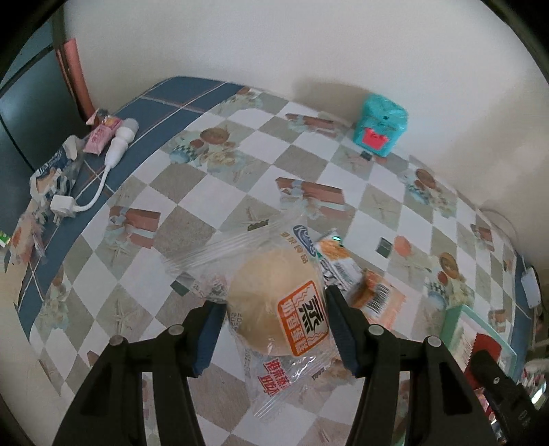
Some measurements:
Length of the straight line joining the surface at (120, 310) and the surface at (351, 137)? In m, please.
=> around 0.444 m
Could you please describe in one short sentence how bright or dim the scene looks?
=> The scene is fairly bright, with the pale walls and tabletop clearly visible.
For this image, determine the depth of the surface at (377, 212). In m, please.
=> around 0.269 m
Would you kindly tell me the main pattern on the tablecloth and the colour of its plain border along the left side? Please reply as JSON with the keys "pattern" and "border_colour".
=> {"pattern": "checkered", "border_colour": "dark blue"}
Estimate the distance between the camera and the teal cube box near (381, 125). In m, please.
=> around 0.268 m
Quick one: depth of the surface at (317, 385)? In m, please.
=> around 0.171 m
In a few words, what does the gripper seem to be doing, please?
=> Handling a clear plastic package
